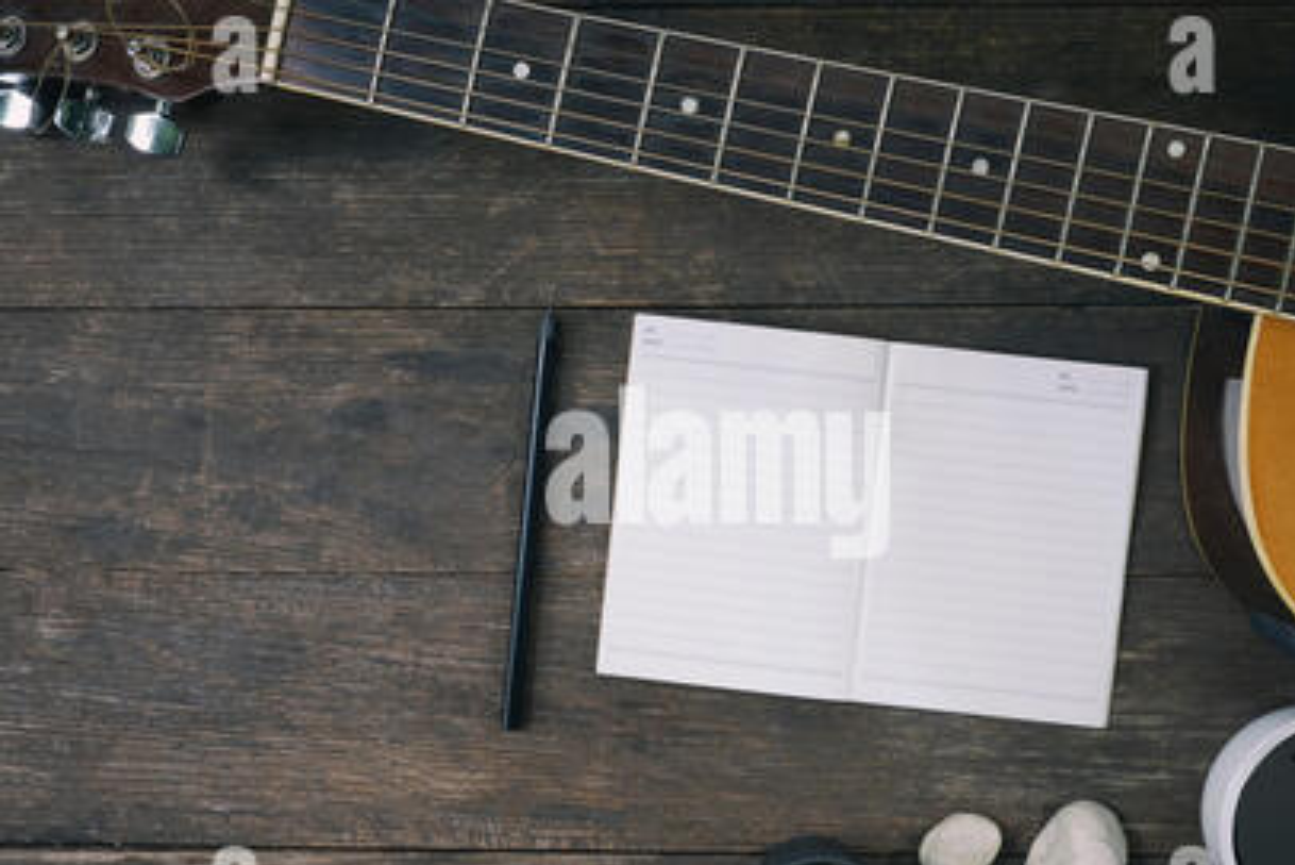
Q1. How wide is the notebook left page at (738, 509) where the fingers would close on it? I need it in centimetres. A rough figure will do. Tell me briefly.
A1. roughly 10 cm

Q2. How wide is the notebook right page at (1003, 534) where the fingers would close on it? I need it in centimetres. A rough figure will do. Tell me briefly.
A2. roughly 9 cm

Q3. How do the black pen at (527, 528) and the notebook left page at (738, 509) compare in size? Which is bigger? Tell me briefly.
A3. The black pen is the larger one.

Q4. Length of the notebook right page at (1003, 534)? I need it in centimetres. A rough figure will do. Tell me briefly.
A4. Maybe 14 cm.

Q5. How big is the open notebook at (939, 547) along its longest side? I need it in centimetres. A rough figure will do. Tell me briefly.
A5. I make the open notebook at (939, 547) about 20 cm.

